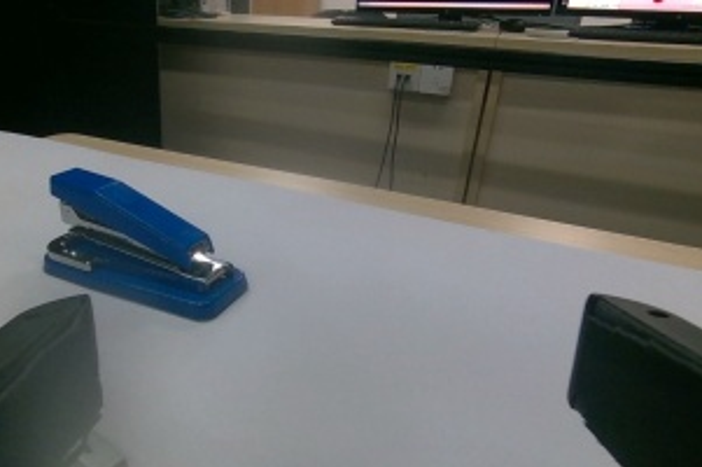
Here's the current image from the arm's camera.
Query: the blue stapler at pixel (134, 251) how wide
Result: 0.059 m
